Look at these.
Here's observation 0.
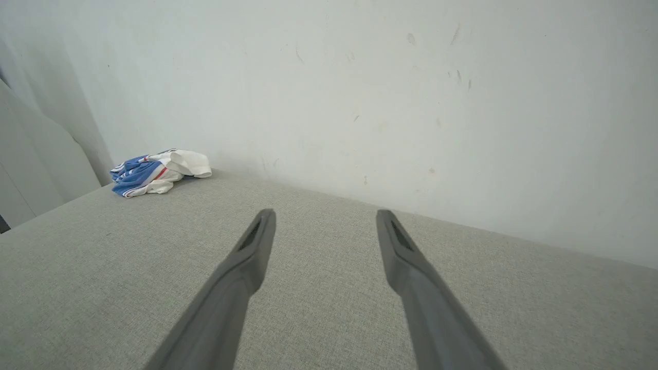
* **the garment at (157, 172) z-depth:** 46 cm
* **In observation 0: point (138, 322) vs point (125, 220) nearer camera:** Point (138, 322)
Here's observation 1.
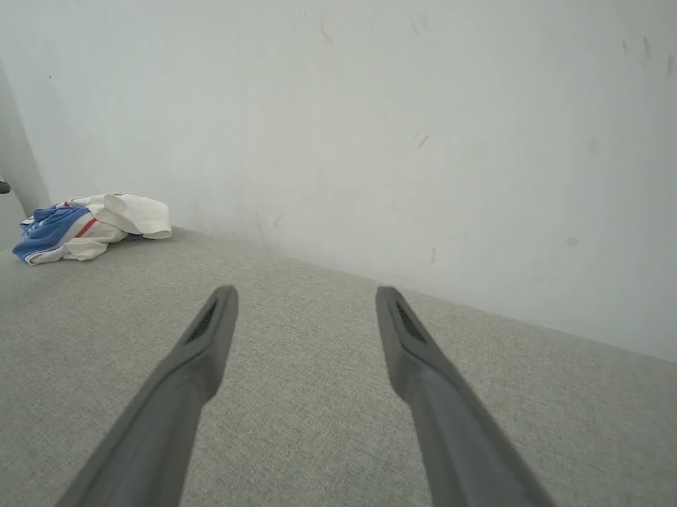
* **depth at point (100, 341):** 23 cm
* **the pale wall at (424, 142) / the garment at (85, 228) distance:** 38 cm
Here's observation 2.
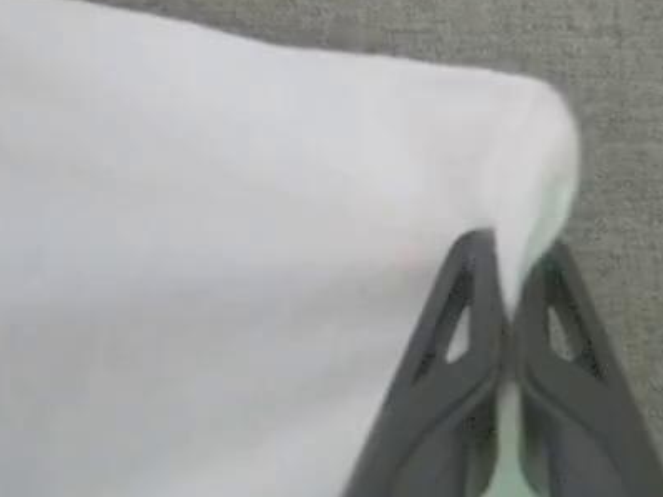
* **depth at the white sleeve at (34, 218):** 13 cm
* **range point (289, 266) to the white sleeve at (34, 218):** 4 cm
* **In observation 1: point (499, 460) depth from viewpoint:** 6 cm
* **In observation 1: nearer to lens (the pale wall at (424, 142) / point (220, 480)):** Point (220, 480)
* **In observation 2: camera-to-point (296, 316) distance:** 12 cm
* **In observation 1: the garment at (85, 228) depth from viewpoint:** 36 cm
